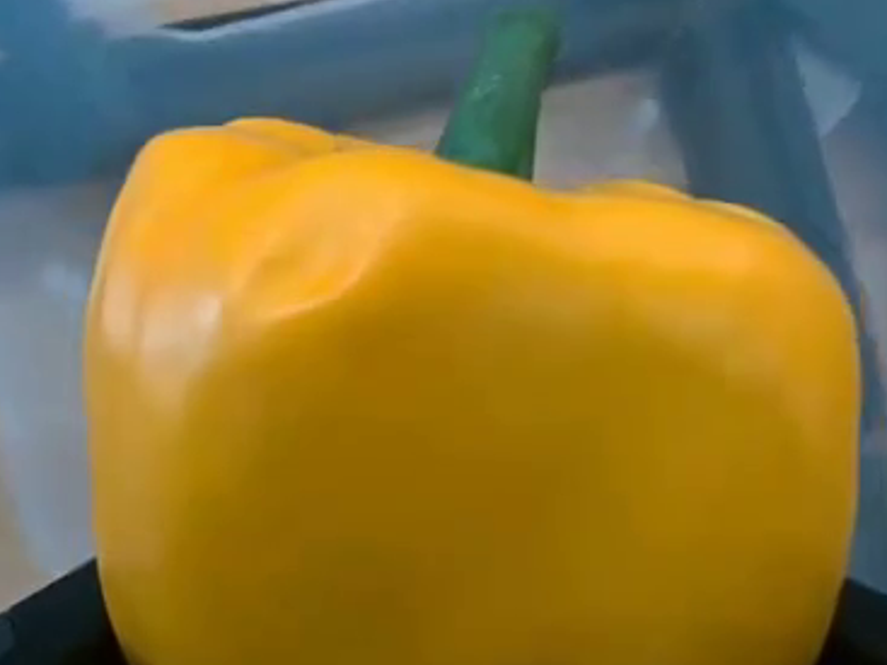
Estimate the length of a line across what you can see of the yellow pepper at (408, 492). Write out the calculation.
Actual span ≈ 6.5 cm
Opposite edges: (96, 483), (854, 506)
Apparent span = √((854 − 96)² + (506 − 483)²) = 758 px
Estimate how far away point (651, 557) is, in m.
0.064
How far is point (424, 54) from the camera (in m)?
0.179
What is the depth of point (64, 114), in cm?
16.8
